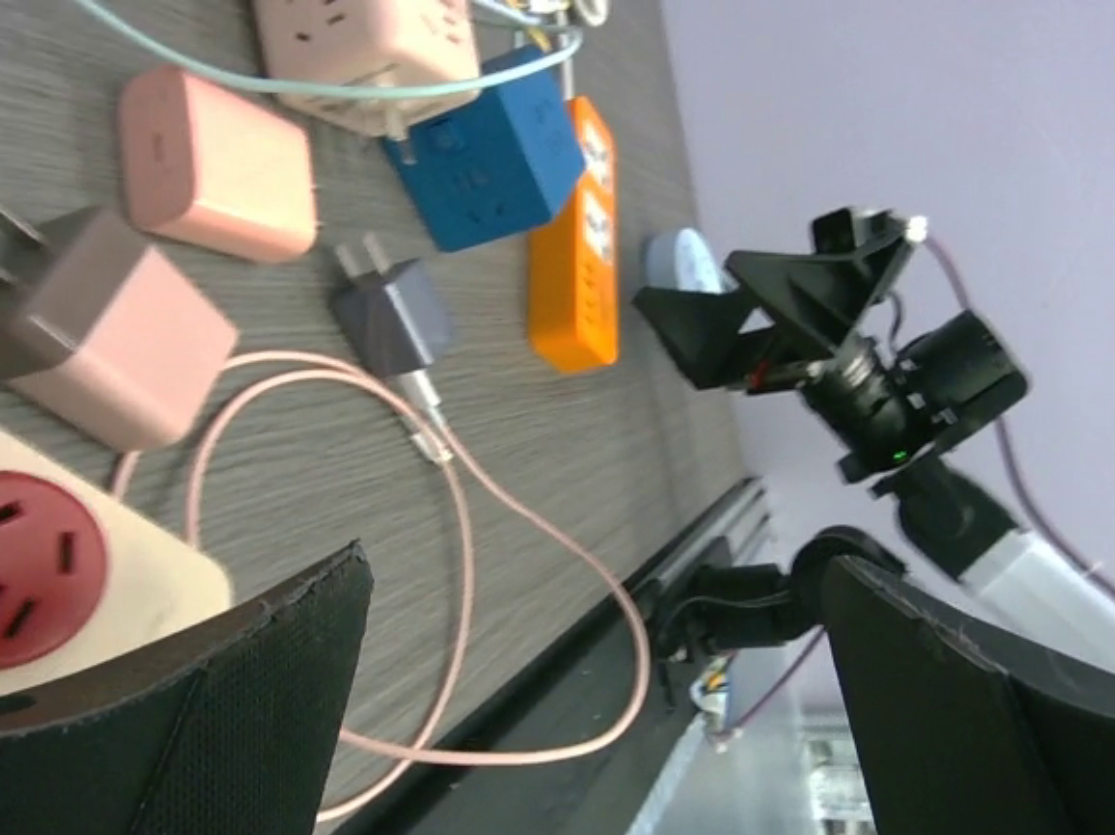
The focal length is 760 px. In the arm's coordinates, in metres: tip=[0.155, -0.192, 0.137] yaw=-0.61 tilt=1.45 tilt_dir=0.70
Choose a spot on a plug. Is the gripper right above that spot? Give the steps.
Plug: at (112, 342)
Where the gripper would land: (168, 616)
Offset right in the image ≈ -0.047 m
Offset up in the image ≈ 0.050 m
Image right, in the arm's axes = (cos(yaw), sin(yaw)) = (cos(-0.61), sin(-0.61)) = (0.820, -0.573)
Image up, in the arm's axes = (-sin(yaw), cos(yaw)) = (0.573, 0.820)
Move = offset right * image right + offset up * image up = -0.047 * (0.820, -0.573) + 0.050 * (0.573, 0.820) = (-0.010, 0.068) m
New position = tip + move = (0.155, -0.192) + (-0.010, 0.068) = (0.145, -0.124) m
Length of the move = sqrt((-0.010)^2 + 0.068^2) = 0.069 m
Lined up (within 0.02 m)? 0.069 >= 0.02, so no
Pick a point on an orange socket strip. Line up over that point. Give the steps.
Orange socket strip: at (571, 313)
Where the gripper would land: (168, 616)
Offset right in the image ≈ 0.162 m
Offset up in the image ≈ 0.187 m
Image right, in the arm's axes = (cos(yaw), sin(yaw)) = (cos(-0.61), sin(-0.61)) = (0.820, -0.573)
Image up, in the arm's axes = (-sin(yaw), cos(yaw)) = (0.573, 0.820)
Move = offset right * image right + offset up * image up = 0.162 * (0.820, -0.573) + 0.187 * (0.573, 0.820) = (0.240, 0.061) m
New position = tip + move = (0.155, -0.192) + (0.240, 0.061) = (0.395, -0.131) m
Length of the move = sqrt(0.240^2 + 0.061^2) = 0.248 m
Lined up before moving (within 0.02 m)? 0.248 >= 0.02, so no
